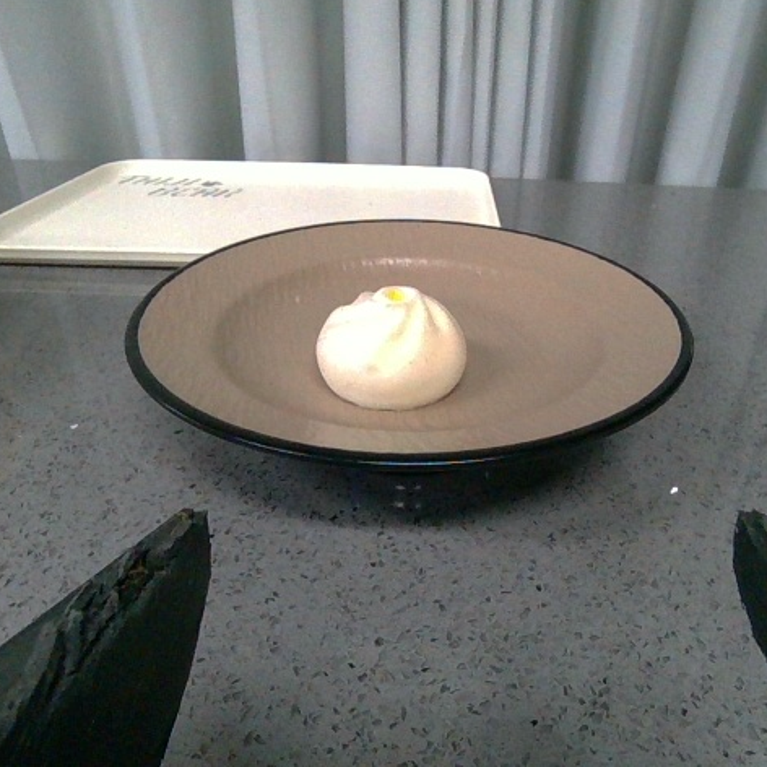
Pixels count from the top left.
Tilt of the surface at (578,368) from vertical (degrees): 56
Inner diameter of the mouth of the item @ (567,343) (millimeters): 200
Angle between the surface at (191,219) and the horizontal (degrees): 1
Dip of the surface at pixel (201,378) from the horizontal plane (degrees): 23
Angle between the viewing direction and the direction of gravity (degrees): 60
